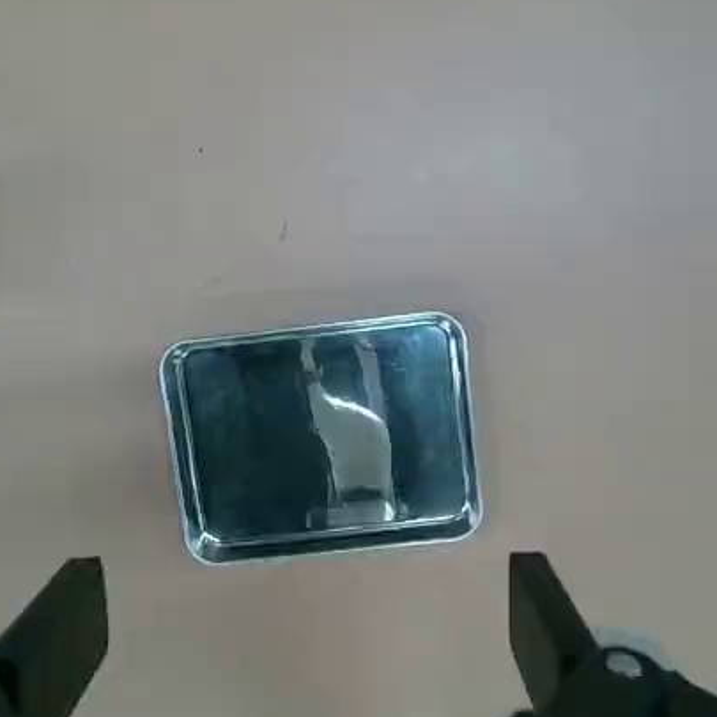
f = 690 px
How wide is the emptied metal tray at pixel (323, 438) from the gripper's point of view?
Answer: 266mm.
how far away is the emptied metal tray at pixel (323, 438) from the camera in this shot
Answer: 606mm.
